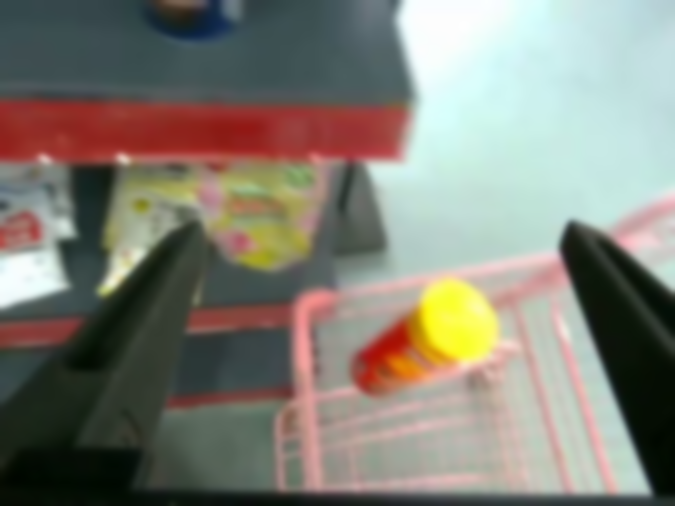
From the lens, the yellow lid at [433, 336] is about 15.0 inches away.
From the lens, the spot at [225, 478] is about 40.5 inches away.
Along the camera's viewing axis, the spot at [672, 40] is 80.8 inches out.
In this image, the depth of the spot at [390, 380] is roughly 19.4 inches.
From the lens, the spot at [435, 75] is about 69.1 inches away.
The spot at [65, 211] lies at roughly 26.4 inches from the camera.
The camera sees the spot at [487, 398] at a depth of 45.0 inches.
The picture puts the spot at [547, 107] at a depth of 69.7 inches.
